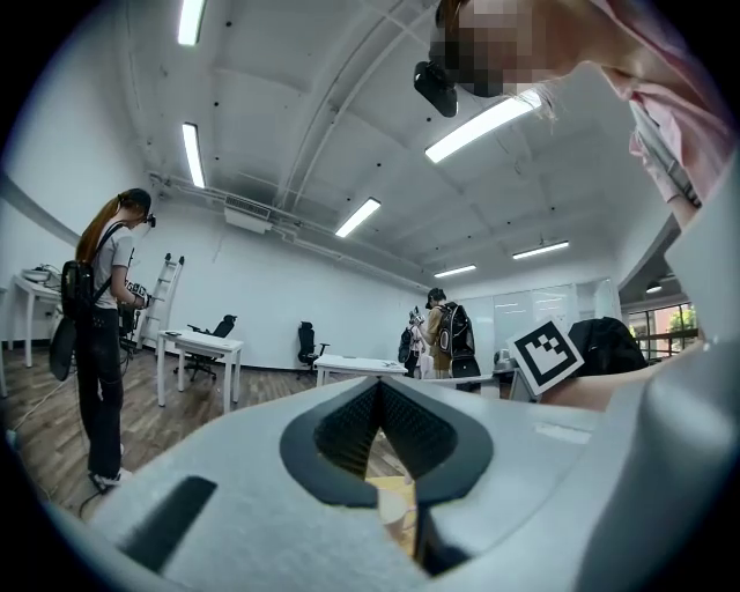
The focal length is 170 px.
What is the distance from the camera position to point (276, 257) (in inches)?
137.11

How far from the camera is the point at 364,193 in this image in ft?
10.138

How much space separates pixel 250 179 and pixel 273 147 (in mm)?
936

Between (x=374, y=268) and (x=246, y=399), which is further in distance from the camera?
(x=374, y=268)

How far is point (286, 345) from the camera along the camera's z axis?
11.001 feet

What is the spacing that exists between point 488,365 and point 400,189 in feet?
15.530

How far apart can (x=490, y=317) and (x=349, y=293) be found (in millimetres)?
3873

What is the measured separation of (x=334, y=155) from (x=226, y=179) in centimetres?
215.6

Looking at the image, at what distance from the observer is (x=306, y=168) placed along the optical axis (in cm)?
242.8

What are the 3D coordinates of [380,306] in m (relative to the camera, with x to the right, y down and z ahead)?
(0.217, 0.375, 4.886)

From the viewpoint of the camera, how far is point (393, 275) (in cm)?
475.5

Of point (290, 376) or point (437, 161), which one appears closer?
point (437, 161)

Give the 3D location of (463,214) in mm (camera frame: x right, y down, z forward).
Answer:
(1947, -1724, 3359)

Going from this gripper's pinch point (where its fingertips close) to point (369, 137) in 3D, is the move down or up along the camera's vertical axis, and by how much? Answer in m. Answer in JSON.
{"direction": "up", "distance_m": 2.250}

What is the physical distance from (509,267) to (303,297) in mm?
5402

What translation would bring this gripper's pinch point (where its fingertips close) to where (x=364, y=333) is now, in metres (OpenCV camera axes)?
(-0.229, 0.988, 4.360)

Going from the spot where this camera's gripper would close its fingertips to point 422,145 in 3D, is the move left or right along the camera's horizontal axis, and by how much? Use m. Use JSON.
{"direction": "right", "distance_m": 0.695}

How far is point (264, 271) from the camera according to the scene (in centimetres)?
329.9

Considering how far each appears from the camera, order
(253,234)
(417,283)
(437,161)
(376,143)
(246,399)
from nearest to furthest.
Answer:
(437,161) < (246,399) < (376,143) < (253,234) < (417,283)

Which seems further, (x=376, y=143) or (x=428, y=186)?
(x=428, y=186)

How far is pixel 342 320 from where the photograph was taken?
417.6 centimetres

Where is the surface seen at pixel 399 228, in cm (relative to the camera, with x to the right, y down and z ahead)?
(64.3, -161.2, 411.7)

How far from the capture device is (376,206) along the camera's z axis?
7.560 ft

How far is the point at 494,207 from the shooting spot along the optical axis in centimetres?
296.5

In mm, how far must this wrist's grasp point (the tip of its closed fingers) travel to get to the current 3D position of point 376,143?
2957

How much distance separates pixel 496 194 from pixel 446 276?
10.677 ft

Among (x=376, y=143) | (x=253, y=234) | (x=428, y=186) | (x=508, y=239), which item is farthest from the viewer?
(x=508, y=239)
